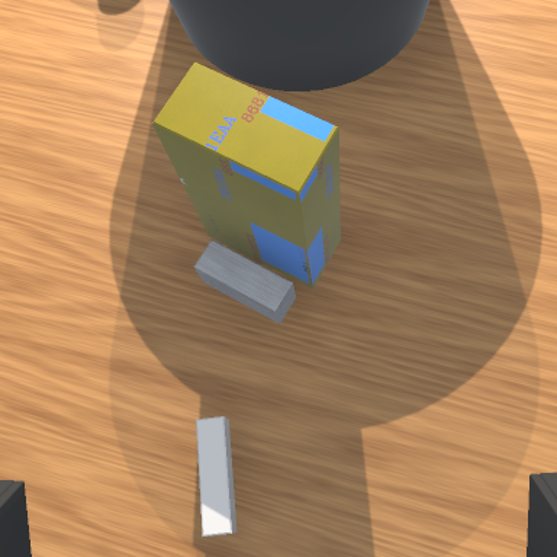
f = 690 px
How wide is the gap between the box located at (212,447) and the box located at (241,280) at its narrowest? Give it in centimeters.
6

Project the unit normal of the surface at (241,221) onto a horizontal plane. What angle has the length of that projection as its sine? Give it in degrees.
90

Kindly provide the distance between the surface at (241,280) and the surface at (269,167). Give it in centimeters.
10

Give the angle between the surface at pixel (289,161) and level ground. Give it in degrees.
0

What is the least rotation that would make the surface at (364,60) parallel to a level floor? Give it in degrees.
84

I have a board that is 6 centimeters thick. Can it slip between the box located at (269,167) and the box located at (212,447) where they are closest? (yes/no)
yes

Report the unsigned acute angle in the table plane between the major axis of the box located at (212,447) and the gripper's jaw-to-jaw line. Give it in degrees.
84

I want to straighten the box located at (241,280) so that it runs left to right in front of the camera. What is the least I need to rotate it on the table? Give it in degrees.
31

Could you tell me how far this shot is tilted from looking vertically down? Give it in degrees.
19

